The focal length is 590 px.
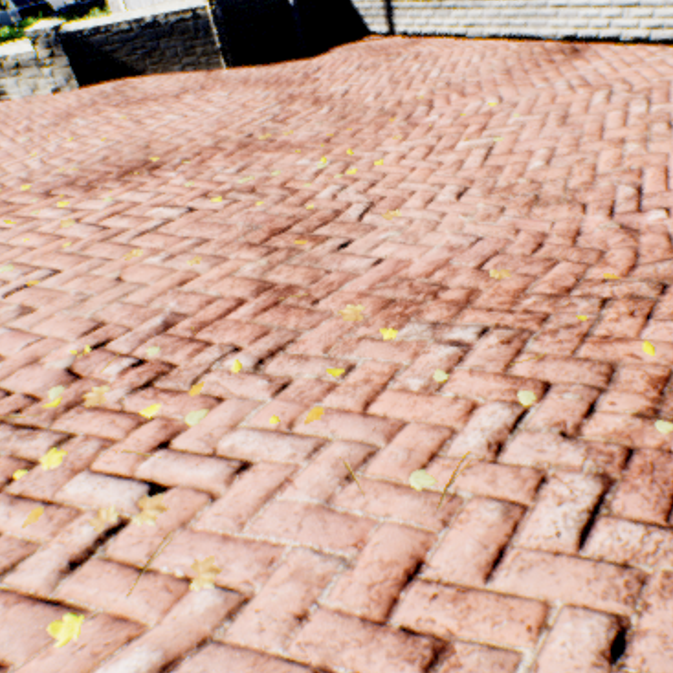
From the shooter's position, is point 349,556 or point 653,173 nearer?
point 349,556

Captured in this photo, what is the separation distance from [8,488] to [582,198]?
11.7 feet

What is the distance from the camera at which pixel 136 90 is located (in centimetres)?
723

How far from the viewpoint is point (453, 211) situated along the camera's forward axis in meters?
3.86

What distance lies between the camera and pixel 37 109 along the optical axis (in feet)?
24.0

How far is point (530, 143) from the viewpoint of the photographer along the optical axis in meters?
4.58

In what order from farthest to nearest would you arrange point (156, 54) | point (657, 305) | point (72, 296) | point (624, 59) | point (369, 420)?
point (156, 54) → point (624, 59) → point (72, 296) → point (657, 305) → point (369, 420)

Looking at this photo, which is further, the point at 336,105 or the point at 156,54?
the point at 156,54

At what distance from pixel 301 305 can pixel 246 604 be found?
158 cm

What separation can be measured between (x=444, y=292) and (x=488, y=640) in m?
1.73

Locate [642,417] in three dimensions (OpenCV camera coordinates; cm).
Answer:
(121, 30, 239)

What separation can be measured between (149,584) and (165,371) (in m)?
1.08

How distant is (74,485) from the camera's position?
249 cm

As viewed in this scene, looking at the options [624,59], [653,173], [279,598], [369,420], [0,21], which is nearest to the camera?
[279,598]

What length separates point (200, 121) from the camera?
236 inches

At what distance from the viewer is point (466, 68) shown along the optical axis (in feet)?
21.3

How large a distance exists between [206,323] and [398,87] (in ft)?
14.3

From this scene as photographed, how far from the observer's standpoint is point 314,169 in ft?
15.4

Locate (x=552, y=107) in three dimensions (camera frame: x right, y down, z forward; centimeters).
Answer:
(201, -214, 514)

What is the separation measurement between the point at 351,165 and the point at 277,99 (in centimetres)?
229

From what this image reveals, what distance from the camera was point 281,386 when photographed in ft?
9.12

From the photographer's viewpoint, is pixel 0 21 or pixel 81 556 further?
pixel 0 21

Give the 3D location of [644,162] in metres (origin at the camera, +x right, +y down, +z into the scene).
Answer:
(2.23, -1.27, 4.06)
